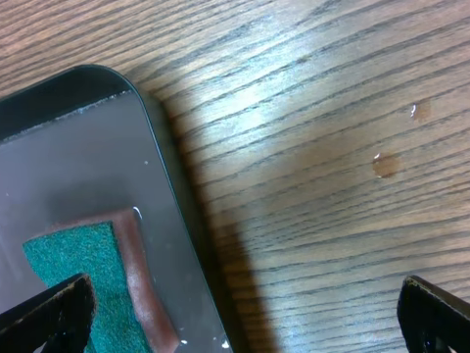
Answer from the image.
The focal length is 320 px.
Relative to the hand, does the black tray near <53, 158> fall on the left or right? Reply in plain English.
Relative to the end effector, the black tray near <53, 158> falls on the left.

With a tolerance of 4 cm, is the gripper pointed at the green sponge near <82, 265>? True or false?
False.

Distance the end effector must still advance to draw level with the black tray near <53, 158>? Reply in plain English.
Along the gripper's pointing direction, the black tray near <53, 158> lies ahead of the fingertips by 10 cm.

After going 3 cm forward, am I still short of the green sponge near <82, 265>? True or false?
True.

